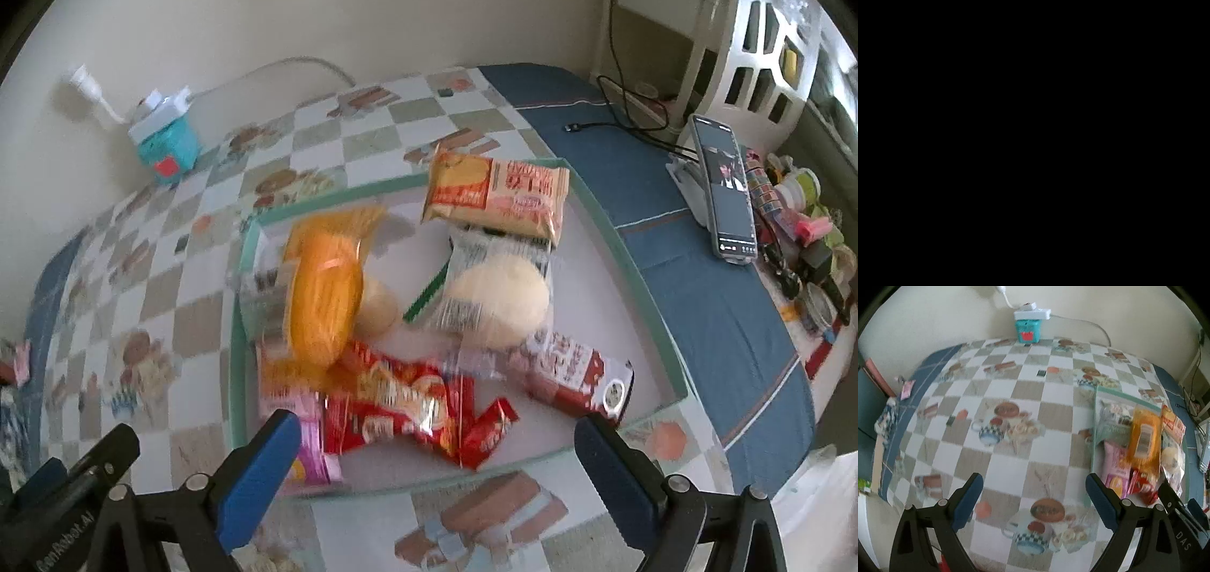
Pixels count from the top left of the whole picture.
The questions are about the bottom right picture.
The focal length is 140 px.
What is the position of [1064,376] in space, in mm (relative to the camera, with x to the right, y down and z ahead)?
(76, -150, 304)

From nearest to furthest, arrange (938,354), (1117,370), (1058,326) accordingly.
(1117,370) → (1058,326) → (938,354)

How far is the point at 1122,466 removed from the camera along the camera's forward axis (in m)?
0.168

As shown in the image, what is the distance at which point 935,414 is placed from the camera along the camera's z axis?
0.928ft

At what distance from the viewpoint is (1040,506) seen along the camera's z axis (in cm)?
19.2

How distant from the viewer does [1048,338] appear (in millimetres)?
402

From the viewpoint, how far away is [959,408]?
28.2cm

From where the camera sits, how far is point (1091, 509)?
18.2 centimetres

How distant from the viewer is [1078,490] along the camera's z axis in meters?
0.198

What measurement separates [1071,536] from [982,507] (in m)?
0.152

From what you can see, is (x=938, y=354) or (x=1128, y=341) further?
(x=938, y=354)

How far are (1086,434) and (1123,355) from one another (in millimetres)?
392

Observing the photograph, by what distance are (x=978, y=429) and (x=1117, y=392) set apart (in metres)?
0.308

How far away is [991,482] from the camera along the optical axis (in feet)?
0.693

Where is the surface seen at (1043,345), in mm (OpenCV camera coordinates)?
(33, -308, 379)

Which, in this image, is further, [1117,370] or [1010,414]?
[1117,370]

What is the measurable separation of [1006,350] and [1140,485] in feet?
1.653
